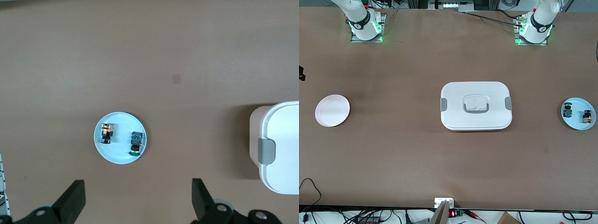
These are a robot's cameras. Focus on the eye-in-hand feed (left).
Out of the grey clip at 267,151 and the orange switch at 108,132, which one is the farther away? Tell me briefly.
The orange switch is more distant.
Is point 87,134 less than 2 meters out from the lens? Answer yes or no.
Yes.
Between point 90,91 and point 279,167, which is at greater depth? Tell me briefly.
My answer is point 90,91.
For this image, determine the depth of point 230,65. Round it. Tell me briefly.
About 0.57 meters.
